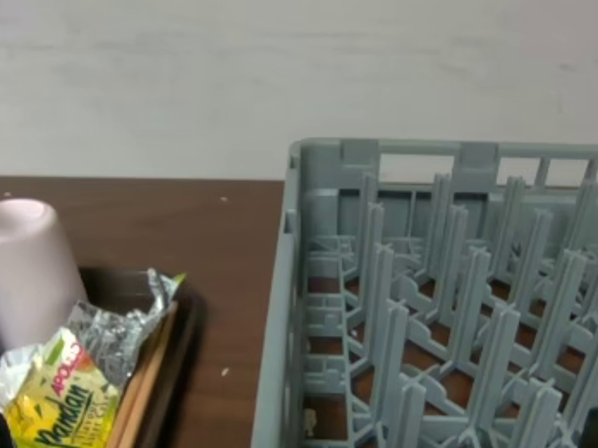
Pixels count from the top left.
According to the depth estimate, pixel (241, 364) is 35.8 centimetres from the camera.
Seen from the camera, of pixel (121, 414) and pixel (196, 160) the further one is pixel (196, 160).
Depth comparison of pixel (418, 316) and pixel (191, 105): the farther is pixel (191, 105).
